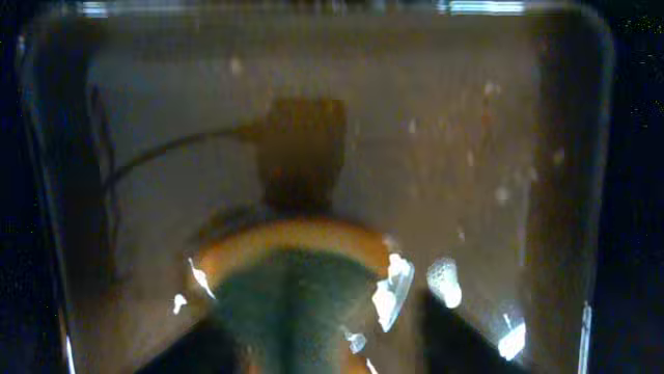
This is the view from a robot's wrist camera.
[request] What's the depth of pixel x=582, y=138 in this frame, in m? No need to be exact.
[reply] Depth: 0.11m.
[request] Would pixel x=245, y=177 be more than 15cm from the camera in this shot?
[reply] no
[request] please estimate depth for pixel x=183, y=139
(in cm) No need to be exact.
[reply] Depth: 10cm.
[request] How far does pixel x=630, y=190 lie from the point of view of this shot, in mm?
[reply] Roughly 104mm.
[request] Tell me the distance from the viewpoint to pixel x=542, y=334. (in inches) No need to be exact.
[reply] The depth is 5in.
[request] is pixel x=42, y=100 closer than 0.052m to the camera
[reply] no
